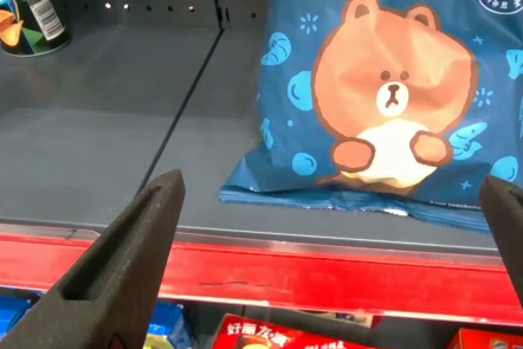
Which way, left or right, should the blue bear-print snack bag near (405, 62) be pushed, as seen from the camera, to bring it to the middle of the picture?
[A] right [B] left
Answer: B
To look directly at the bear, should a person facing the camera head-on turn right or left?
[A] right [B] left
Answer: B
